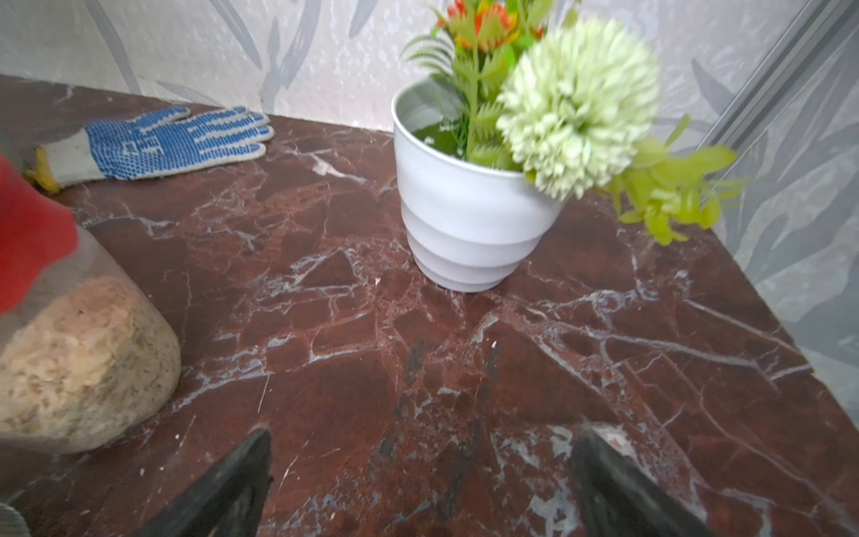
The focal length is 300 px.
Prompt: How far must the end effector move forward until its tips are level with the blue glove?
1) 290 mm
2) 146 mm
3) 578 mm
Response: 1)

Prompt: Find the left/right offset of the blue glove relative to the tips of the gripper.
1) right by 303 mm
2) left by 303 mm
Response: 2)

Prompt: What's the vertical misalignment between the gripper heading and the flower pot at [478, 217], seen in the wrist cam?
1) up by 36 mm
2) down by 36 mm
Response: 1)

Prompt: I'm aiming for the flower pot: left or right from here?
1) right
2) left
Response: 1)

Prompt: Looking at the wrist camera feed, what's the up/down separation between the blue glove and the gripper's pointing line?
1) up by 54 mm
2) down by 54 mm
Response: 1)

Prompt: What is the depth gap between the gripper fingertips and the flower pot, along the approach direction only?
1) 104 mm
2) 171 mm
Response: 1)

